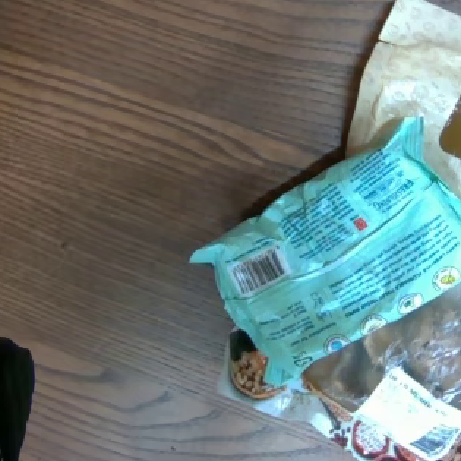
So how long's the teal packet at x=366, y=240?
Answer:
11.4 cm
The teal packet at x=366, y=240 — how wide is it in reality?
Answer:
7.4 cm
